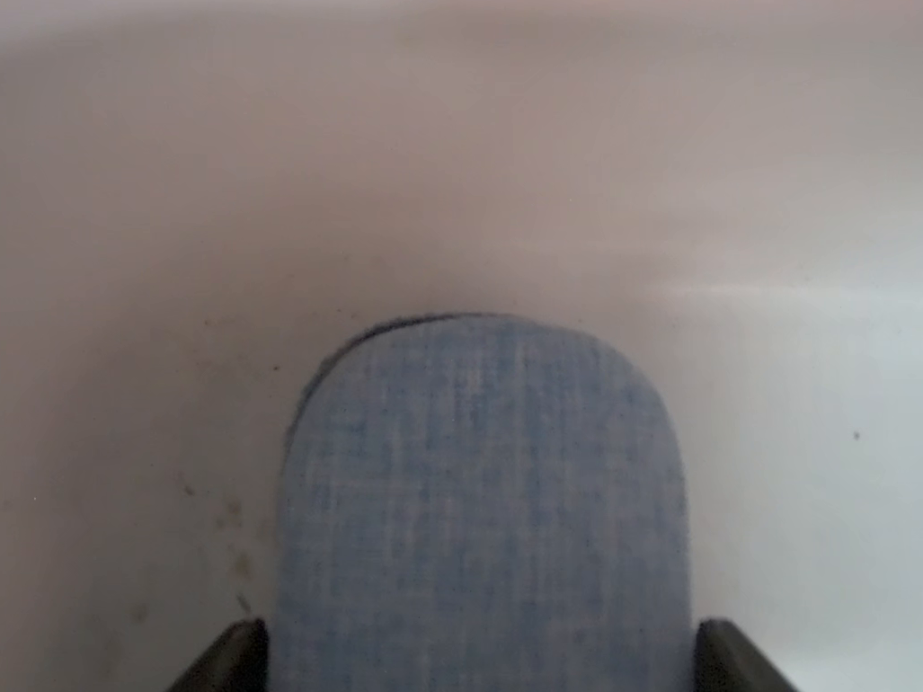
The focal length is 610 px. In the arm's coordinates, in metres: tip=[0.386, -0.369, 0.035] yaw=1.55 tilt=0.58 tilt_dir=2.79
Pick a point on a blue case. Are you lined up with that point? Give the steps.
Blue case: at (482, 527)
Spot straight below the gripper: (471, 655)
Gap right in the picture: about -0.002 m
Gap up in the picture: about 0.022 m
Picture right, in the arm's axes = (cos(yaw), sin(yaw)) = (cos(1.55), sin(1.55)) = (0.021, 1.000)
Picture up, in the arm's axes = (-sin(yaw), cos(yaw)) = (-1.000, 0.021)
Move = gap right * picture right + gap up * picture up = -0.002 * (0.021, 1.000) + 0.022 * (-1.000, 0.021) = (-0.022, -0.002) m
Target = tip + move = (0.386, -0.369) + (-0.022, -0.002) = (0.364, -0.371) m
Length of the move = sqrt((-0.022)^2 + (-0.002)^2) = 0.022 m
Lined up (within 0.02 m)? 0.022 >= 0.02, so no
